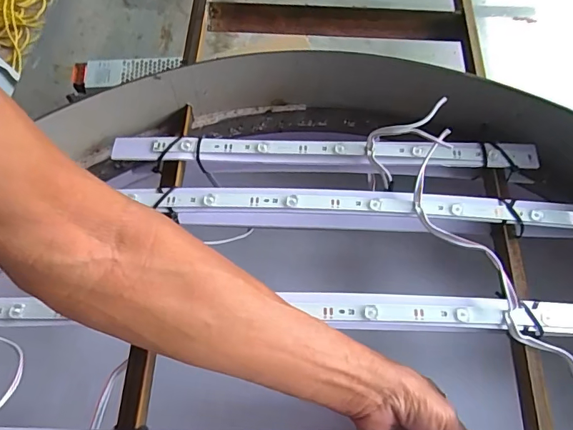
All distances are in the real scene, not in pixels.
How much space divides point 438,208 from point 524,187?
0.422 feet

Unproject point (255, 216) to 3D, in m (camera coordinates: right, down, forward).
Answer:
(-0.029, 0.001, 0.414)

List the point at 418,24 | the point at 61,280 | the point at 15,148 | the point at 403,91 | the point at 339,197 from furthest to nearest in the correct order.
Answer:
the point at 418,24 → the point at 403,91 → the point at 339,197 → the point at 61,280 → the point at 15,148

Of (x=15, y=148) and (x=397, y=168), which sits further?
(x=397, y=168)

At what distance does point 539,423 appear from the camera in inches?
14.63

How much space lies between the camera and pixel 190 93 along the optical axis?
0.466 metres

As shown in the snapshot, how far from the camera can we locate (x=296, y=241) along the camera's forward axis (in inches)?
24.05

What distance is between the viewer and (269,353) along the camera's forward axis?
309 mm

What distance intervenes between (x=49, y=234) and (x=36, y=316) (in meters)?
0.202

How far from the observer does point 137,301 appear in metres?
0.264

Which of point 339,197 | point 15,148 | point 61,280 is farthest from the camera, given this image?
point 339,197

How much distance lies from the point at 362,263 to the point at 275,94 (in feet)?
0.839

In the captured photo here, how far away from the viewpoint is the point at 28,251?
0.733 ft

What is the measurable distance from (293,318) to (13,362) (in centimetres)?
35.2

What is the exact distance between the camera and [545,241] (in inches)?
17.17

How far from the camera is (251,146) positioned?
17.20 inches

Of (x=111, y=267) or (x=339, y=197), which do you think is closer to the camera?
(x=111, y=267)

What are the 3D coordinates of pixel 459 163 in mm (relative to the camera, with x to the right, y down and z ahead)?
(174, -52, 441)

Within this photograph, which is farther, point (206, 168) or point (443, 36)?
point (443, 36)

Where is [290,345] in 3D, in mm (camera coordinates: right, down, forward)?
(3, 95, 320)

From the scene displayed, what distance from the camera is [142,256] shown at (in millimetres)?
263

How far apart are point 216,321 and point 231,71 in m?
0.268

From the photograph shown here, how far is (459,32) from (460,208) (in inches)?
10.52
